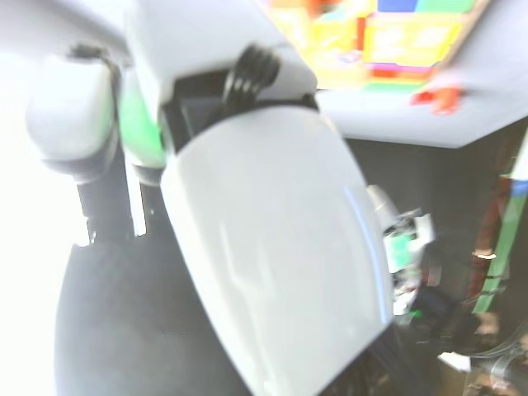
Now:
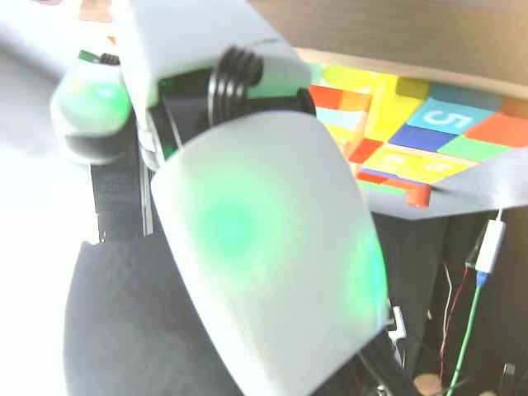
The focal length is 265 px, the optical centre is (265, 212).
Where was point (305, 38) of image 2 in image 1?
out of view
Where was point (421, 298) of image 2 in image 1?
[472, 235]
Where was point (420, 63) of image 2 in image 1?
out of view
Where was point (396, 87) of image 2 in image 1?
out of view
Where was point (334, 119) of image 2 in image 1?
[335, 15]
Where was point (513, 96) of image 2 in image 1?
out of view
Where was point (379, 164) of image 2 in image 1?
[379, 49]
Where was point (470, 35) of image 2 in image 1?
out of view
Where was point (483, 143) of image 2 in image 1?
out of view
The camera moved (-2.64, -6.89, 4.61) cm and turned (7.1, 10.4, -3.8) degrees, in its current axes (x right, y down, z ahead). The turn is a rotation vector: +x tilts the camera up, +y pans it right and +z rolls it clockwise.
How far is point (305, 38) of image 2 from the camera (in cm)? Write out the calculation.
Same point in image 1: out of view, so can't triangulate
Depth ≈ 10.2 cm
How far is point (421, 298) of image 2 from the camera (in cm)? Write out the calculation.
Same point in image 1: (472, 235)
Lens distortion: too large to triangulate
Depth ≈ 90.6 cm
